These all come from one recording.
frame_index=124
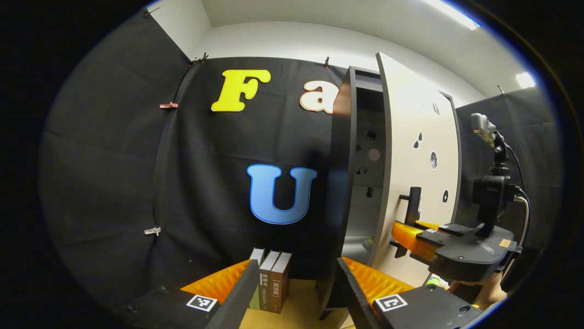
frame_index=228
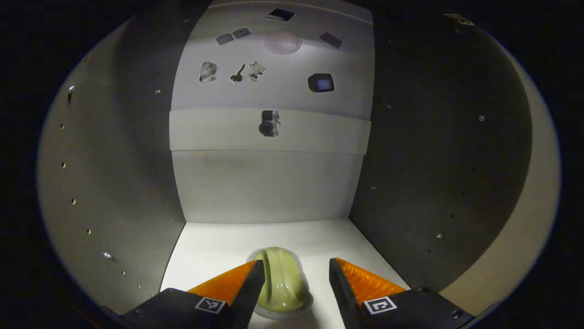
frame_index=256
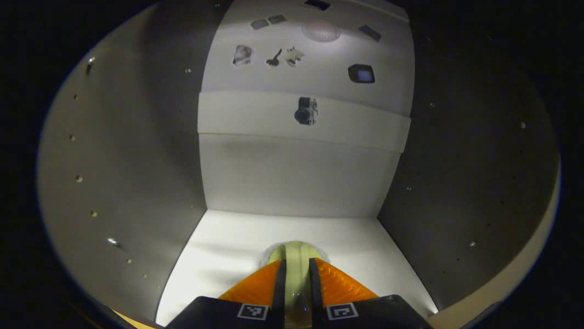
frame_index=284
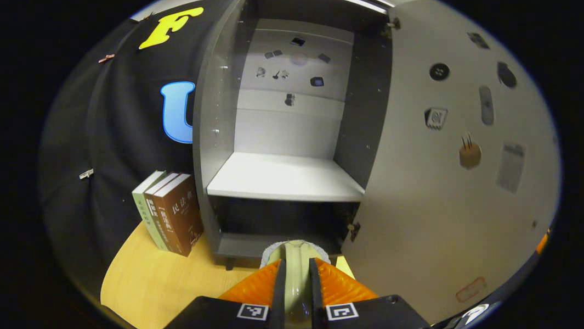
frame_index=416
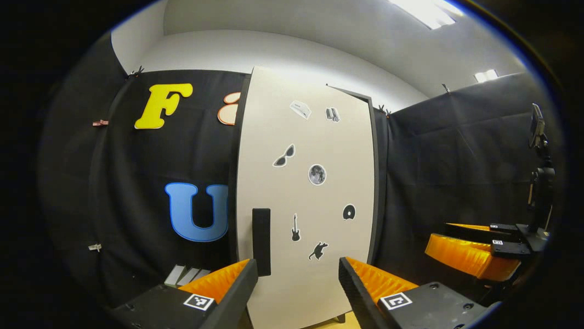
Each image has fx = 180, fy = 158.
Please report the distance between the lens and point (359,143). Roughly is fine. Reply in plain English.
I'd estimate 17 in.
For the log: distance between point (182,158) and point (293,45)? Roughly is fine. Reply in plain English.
Approximately 53 in.
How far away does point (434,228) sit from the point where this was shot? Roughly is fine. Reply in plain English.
29 in or so.
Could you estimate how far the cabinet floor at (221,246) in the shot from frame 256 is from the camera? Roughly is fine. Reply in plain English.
Depth: 9 in.
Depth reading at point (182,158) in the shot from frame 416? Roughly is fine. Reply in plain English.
29 in.
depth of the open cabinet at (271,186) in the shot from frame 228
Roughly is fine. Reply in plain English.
Around 13 in.
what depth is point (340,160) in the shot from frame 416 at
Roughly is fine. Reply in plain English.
Maybe 16 in.
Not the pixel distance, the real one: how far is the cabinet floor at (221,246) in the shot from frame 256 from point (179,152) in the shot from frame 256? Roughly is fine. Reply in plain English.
Close to 7 in.
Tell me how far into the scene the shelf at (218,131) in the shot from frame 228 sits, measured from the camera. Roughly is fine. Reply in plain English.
I'd estimate 11 in.
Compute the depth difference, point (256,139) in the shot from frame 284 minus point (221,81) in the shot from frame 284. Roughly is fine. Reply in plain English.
Something like 11 in.
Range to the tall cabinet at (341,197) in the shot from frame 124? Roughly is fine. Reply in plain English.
Estimated at 17 in.
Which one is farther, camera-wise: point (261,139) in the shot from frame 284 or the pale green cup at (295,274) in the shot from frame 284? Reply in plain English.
It's point (261,139) in the shot from frame 284.
